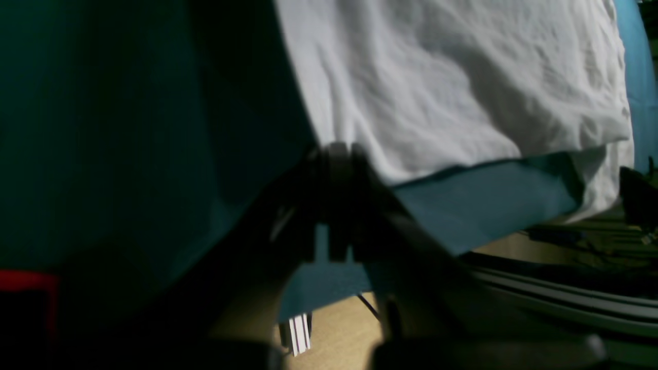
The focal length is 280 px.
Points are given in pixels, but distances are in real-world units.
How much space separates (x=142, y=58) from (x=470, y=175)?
0.698 feet

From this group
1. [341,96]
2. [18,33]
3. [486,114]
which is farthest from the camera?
[486,114]

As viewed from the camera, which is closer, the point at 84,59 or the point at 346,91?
the point at 84,59

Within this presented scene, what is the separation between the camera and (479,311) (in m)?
0.050

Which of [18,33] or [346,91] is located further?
[346,91]

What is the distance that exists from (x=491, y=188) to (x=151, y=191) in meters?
0.235

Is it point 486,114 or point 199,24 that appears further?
point 486,114

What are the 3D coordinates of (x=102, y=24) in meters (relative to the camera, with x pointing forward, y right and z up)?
(0.100, -0.084, 0.059)

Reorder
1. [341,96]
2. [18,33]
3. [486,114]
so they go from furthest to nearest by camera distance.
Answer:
[486,114]
[341,96]
[18,33]

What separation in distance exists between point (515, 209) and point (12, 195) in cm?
31.2

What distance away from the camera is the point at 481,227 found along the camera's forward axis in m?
0.223

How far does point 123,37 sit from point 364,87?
0.109 m

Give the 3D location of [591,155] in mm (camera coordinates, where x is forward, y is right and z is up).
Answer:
(294, 274, 34)

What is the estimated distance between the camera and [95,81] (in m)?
0.099

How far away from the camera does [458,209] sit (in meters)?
0.207

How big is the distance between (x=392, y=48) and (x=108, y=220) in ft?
0.540

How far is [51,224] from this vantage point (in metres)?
0.093

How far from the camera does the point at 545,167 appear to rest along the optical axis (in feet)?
0.916

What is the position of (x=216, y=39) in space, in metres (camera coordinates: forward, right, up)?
(0.120, -0.051, 0.064)

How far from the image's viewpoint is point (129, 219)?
0.104 meters

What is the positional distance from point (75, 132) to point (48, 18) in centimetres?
3.9

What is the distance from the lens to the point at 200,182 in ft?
0.383

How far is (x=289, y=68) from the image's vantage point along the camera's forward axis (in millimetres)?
137
